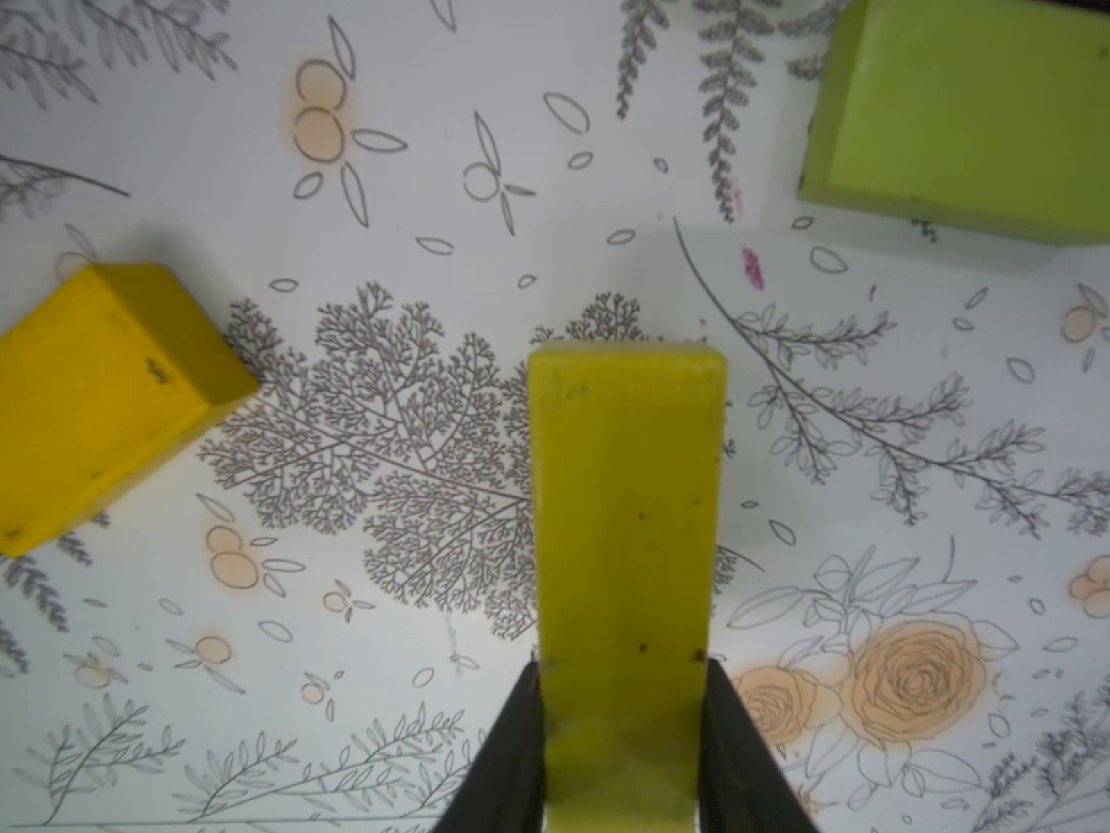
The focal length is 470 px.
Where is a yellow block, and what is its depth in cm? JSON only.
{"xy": [661, 435], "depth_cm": 6.7}
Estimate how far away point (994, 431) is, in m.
0.108
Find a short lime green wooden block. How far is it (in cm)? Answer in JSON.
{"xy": [1008, 116], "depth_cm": 7.8}
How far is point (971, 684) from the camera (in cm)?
12.8
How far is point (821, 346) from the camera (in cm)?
10.2
